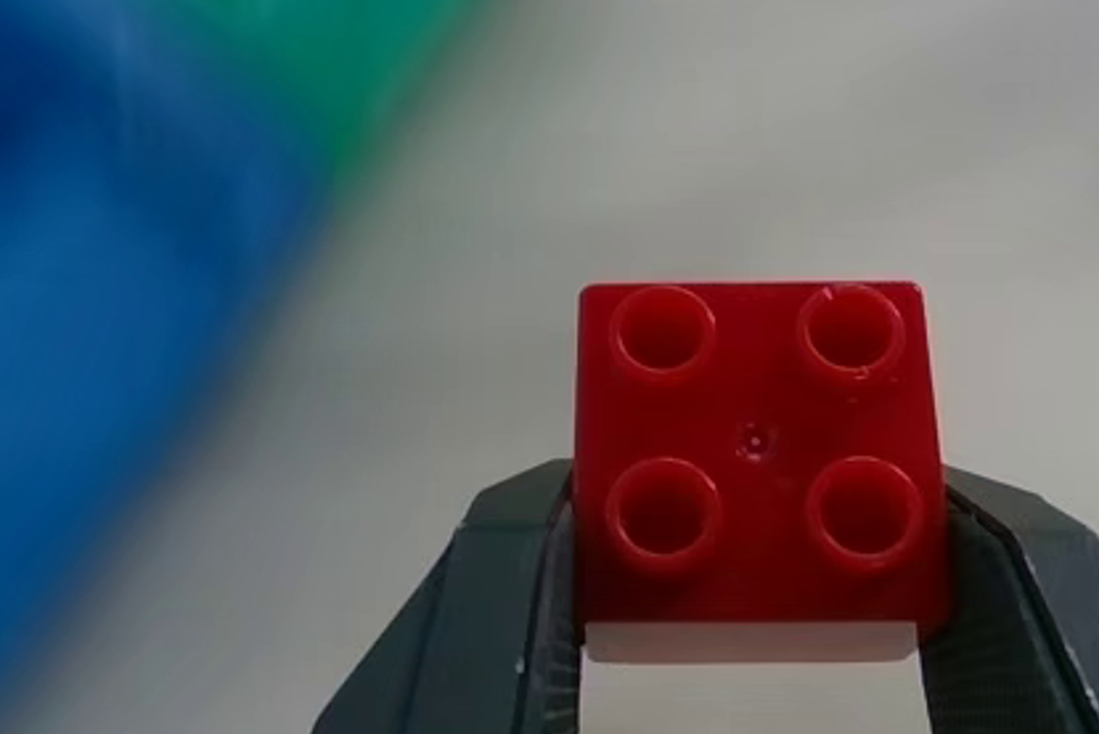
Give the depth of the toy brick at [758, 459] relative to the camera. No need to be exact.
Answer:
The depth is 9 cm.
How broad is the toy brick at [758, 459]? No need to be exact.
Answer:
Just about 3 cm.
